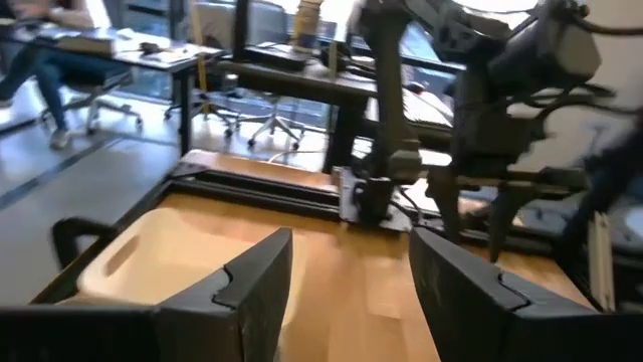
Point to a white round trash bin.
I don't see any white round trash bin in this image.
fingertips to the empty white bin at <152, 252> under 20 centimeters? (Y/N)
N
